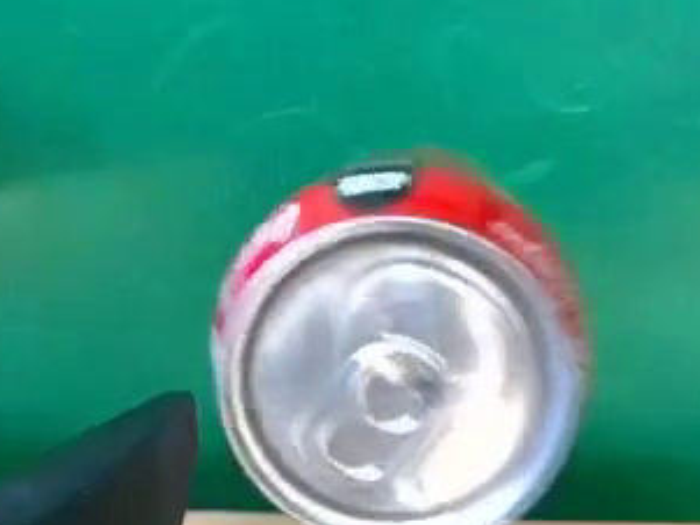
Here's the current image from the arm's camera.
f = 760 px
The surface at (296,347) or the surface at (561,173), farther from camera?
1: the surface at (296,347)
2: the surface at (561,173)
2
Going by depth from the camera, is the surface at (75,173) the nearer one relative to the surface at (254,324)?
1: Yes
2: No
2
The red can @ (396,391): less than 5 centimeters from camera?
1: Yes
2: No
2
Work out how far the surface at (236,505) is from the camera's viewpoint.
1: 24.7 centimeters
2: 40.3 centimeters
1
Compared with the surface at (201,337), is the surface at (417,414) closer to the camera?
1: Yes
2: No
1
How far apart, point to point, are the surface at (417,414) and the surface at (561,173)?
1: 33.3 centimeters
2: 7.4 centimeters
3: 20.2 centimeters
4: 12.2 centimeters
4
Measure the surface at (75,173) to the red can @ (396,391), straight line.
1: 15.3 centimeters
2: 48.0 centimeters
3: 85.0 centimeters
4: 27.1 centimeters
1
